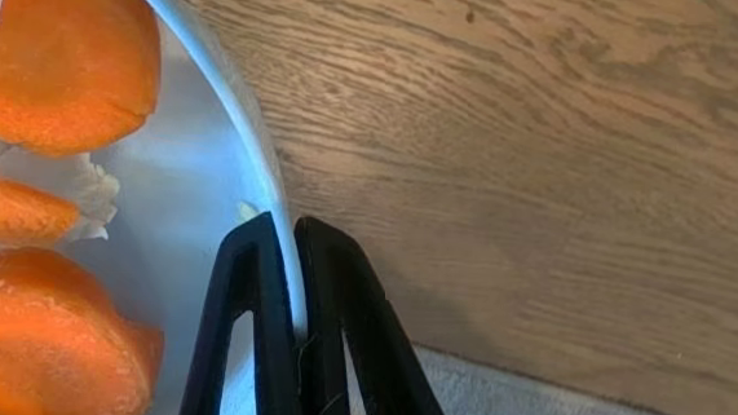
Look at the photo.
Give me the depth of the spot at 312,113. [metres] Format: JSON -> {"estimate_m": 0.512}
Give the depth of the spot at 420,182 relative to the camera. [metres] Format: JSON -> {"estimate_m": 0.545}
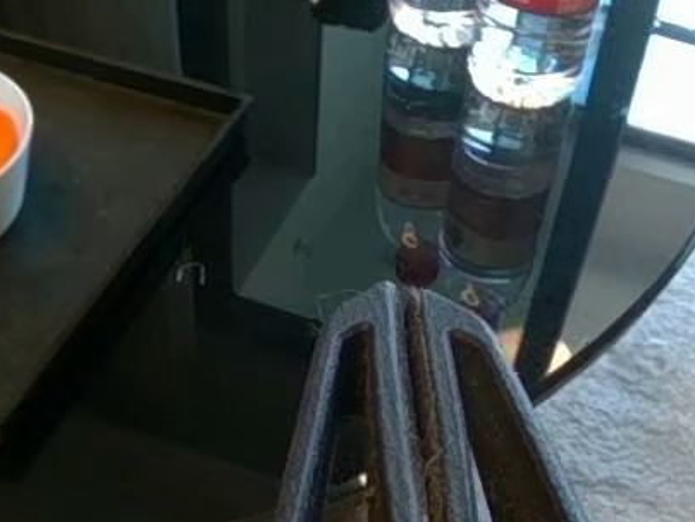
Give me the depth of the spot at 530,329. [metres] Format: JSON -> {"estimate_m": 0.511}
Give the depth of the spot at 105,68 relative to the camera. [metres] Format: JSON -> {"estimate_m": 0.607}
